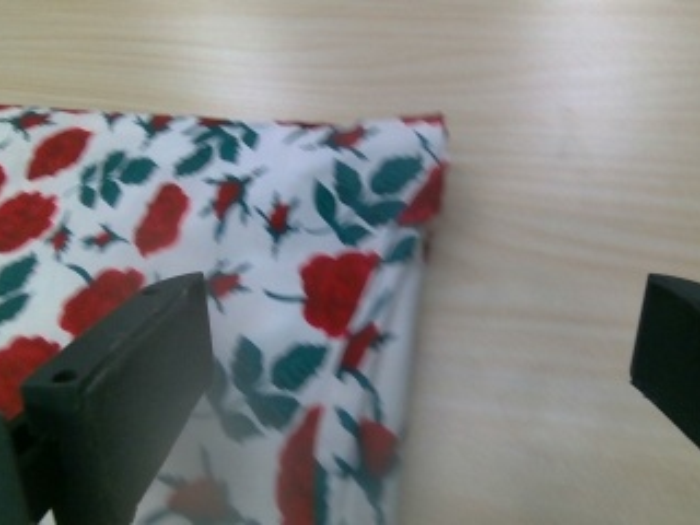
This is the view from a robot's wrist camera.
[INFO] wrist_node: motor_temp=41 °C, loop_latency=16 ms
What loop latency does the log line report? The log line reports a loop latency of 16 ms.
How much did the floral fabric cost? Can't tell from the image.
camera to the cloth near column 187, row 219 distance pls
[cm] Format: JSON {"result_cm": 18.9}
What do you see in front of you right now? I see a folded white fabric printed with red flowers and green leaves, lying on a light wood-grain surface between my dark gripper fingers.
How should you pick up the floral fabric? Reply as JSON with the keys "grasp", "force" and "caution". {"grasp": "pinch the folded edge between both fingers", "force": "gentle", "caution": "lift slowly so it does not unfold or snag"}
At what distance from the camera does the point at column 405, row 49 appear? [cm] Format: JSON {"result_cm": 25.2}
